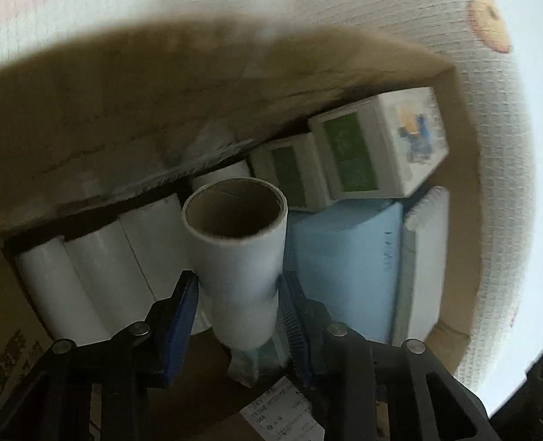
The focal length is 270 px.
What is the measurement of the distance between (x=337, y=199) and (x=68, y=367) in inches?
5.83

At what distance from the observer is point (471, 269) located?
183 millimetres

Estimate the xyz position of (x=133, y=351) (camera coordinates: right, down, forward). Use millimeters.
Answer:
(-39, 39, 64)

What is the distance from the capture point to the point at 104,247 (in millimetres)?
140

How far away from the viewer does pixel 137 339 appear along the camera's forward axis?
68 millimetres

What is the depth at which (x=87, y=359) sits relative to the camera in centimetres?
5.8

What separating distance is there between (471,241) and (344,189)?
0.443ft

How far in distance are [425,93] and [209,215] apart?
15.5 centimetres

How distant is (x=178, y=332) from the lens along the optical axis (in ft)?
0.257

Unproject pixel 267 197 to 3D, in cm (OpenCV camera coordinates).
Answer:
(-0.2, -0.9, 10.8)

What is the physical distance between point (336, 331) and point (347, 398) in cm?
2.7

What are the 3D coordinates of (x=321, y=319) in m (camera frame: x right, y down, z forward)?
(0.018, 0.034, 0.087)

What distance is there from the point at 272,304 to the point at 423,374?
0.249ft

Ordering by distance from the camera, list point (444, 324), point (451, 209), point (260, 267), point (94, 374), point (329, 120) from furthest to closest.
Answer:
point (444, 324) > point (451, 209) > point (329, 120) > point (260, 267) > point (94, 374)

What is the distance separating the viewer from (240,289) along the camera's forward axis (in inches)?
4.07

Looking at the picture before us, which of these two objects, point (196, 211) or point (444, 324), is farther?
point (444, 324)

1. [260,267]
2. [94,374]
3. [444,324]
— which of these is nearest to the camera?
[94,374]

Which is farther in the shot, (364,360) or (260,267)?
(260,267)

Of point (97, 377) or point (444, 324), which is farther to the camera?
point (444, 324)

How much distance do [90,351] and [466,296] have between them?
27.4cm

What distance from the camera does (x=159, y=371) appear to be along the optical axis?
59 mm

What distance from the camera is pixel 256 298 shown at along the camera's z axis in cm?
10.9

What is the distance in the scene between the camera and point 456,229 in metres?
0.183
